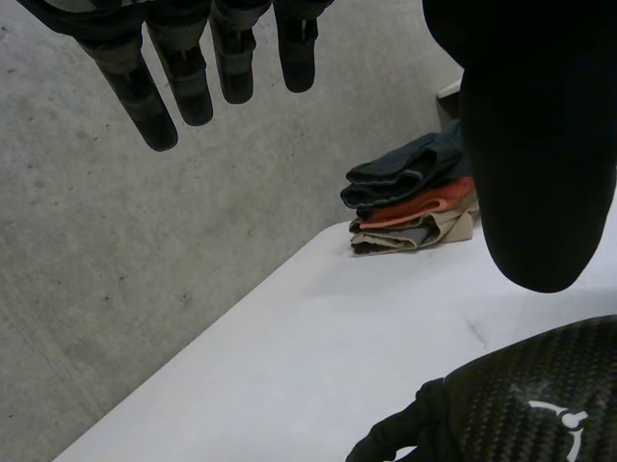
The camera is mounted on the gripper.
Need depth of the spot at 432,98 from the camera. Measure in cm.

The depth is 161.7 cm.

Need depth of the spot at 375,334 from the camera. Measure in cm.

The depth is 45.9 cm.

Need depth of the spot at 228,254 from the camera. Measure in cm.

The depth is 78.6 cm.

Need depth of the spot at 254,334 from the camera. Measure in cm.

The depth is 60.8 cm.

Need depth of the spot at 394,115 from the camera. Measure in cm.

The depth is 136.3 cm.

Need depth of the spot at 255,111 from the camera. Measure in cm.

The depth is 89.1 cm.

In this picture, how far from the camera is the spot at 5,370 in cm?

I'd say 50.9 cm.

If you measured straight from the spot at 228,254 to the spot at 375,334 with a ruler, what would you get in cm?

Around 41.8 cm.

